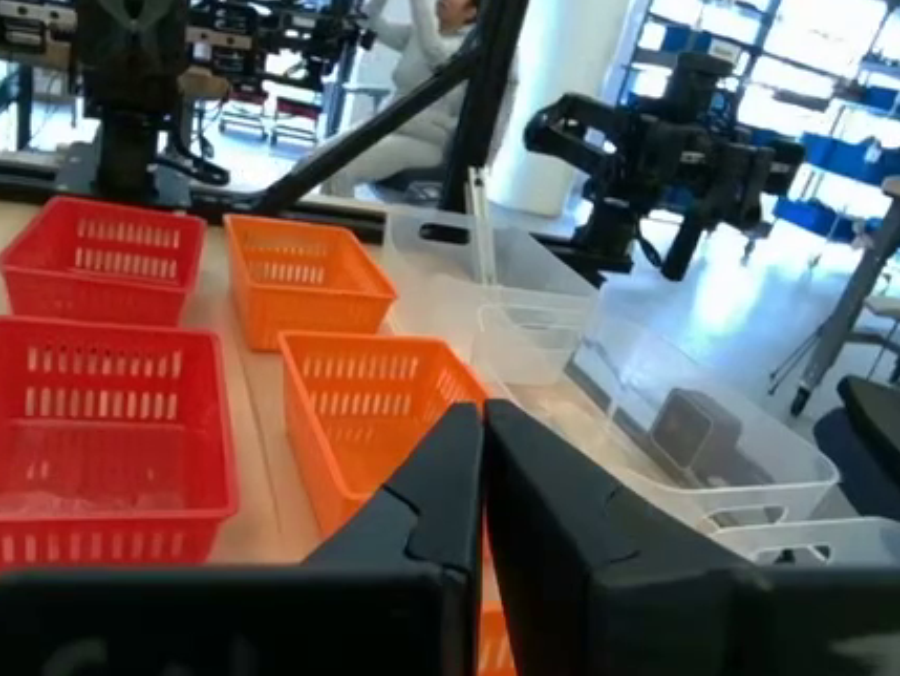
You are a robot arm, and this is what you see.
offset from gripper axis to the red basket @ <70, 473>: 18 cm to the left; 13 cm down
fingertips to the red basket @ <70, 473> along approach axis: 19 cm
